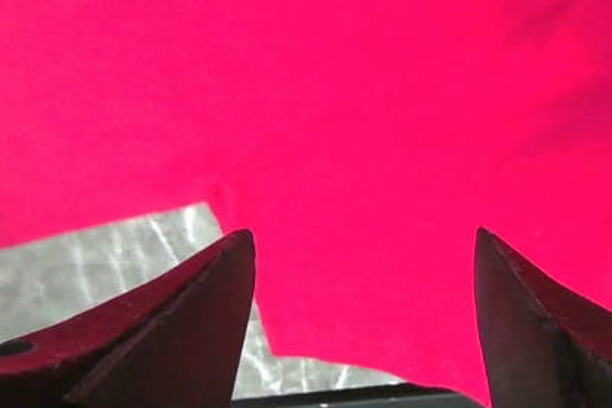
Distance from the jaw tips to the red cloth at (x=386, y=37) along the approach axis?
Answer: 10.6 centimetres
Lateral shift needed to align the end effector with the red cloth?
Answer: right by 0.6 centimetres
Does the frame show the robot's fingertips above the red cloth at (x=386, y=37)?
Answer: no
